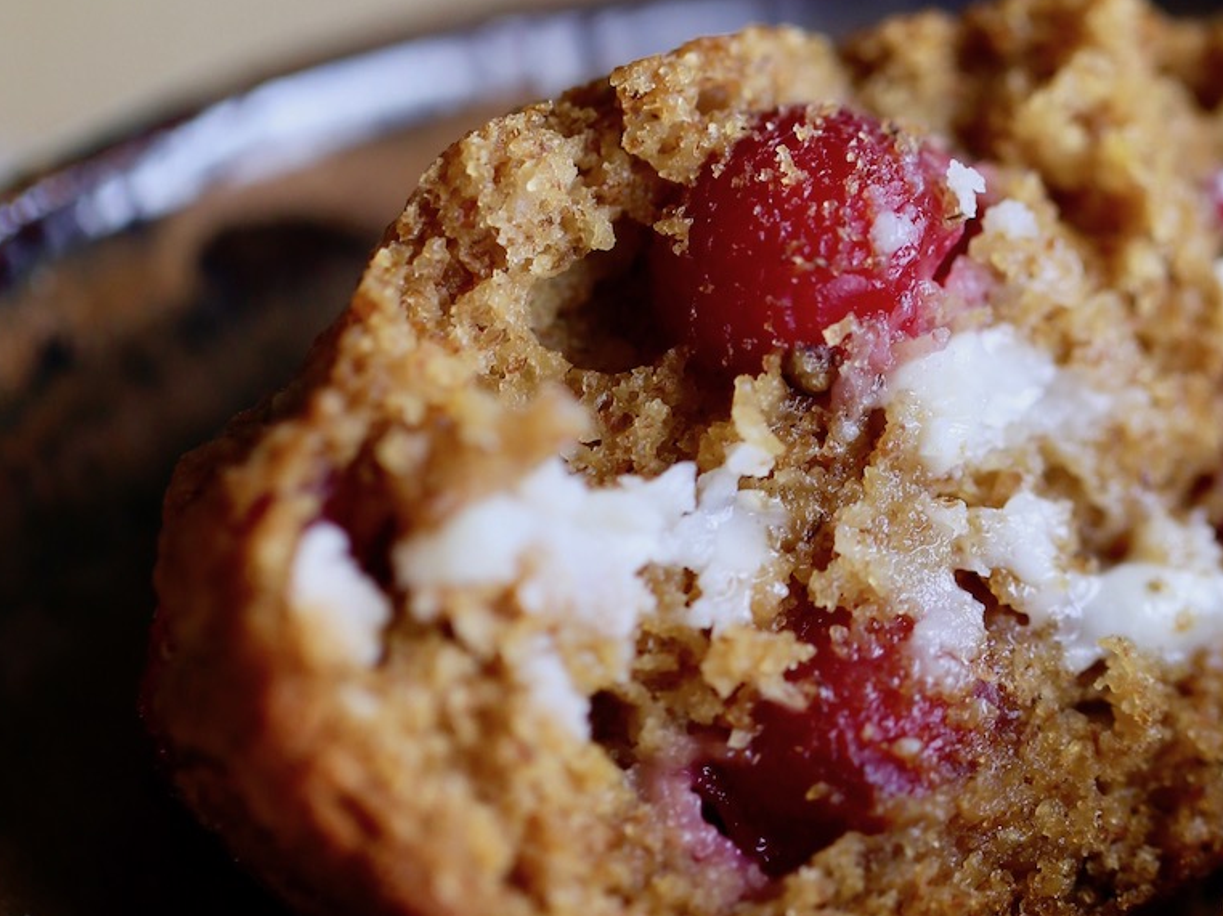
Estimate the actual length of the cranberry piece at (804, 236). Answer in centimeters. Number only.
1.5
